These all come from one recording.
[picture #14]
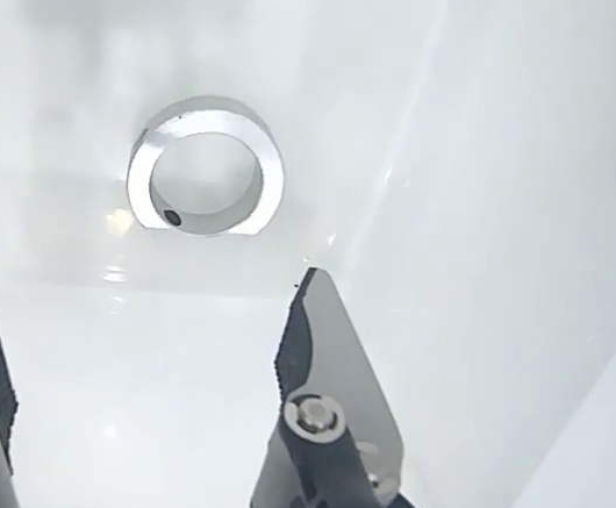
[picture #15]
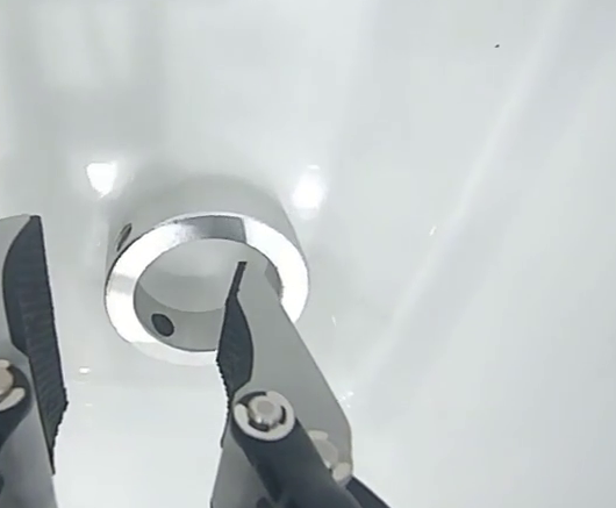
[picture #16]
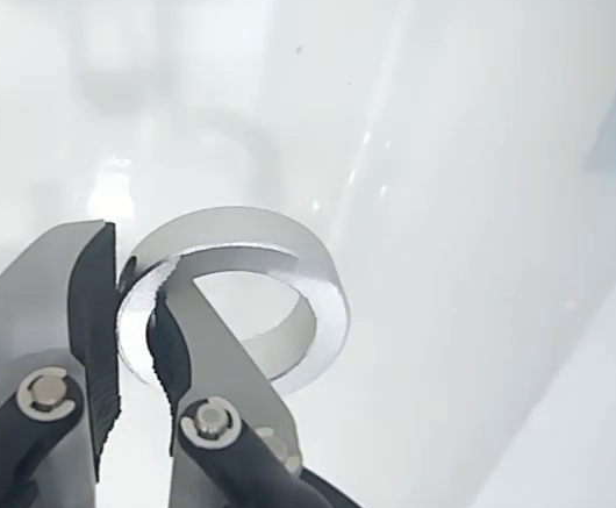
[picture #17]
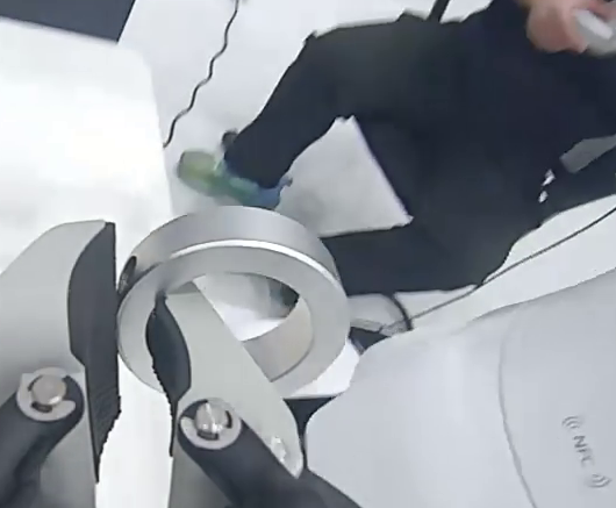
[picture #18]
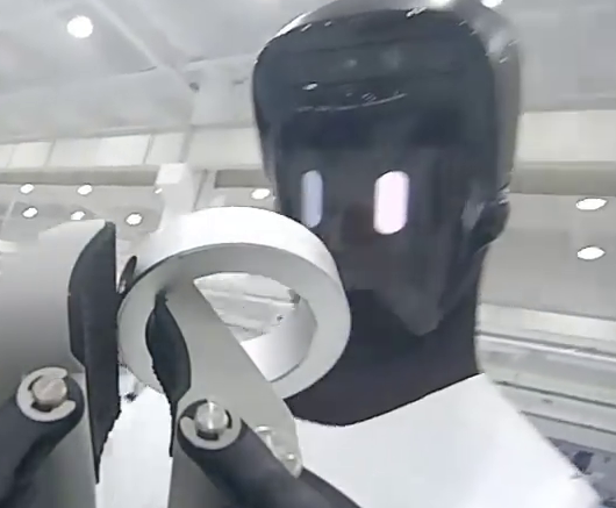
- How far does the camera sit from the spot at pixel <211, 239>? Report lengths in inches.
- Approximately 4.7 inches
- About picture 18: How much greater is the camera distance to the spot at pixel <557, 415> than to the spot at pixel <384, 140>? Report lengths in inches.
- Approximately 278.1 inches
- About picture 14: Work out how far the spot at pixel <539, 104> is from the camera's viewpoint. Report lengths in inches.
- Approximately 8.1 inches
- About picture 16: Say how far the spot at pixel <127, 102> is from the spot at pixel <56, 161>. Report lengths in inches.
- Approximately 1.2 inches
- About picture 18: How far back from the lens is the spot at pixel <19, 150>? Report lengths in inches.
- Approximately 268.8 inches
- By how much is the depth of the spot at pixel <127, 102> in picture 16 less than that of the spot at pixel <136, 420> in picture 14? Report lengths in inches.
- 3.0 inches
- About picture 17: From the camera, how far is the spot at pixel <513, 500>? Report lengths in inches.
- Approximately 14.1 inches
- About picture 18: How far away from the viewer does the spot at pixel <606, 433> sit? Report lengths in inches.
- Approximately 288.0 inches
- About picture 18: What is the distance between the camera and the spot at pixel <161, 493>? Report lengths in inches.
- Approximately 12.0 inches
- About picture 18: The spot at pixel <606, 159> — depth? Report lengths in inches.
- Approximately 229.7 inches
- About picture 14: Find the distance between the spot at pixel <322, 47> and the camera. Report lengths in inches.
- Approximately 7.0 inches
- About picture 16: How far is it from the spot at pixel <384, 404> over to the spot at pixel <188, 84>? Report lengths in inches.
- Approximately 6.9 inches
